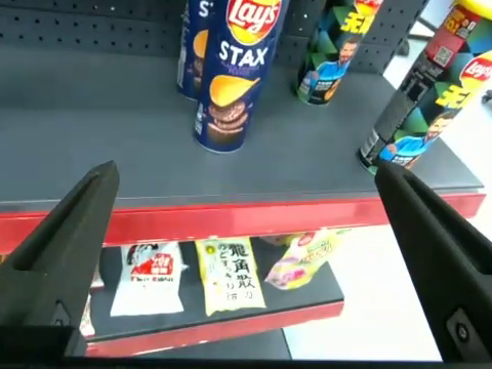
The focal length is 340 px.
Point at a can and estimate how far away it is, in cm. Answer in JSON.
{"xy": [246, 19], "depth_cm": 28.3}
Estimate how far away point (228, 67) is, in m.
0.316
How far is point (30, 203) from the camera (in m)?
0.304
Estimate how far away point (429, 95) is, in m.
0.361
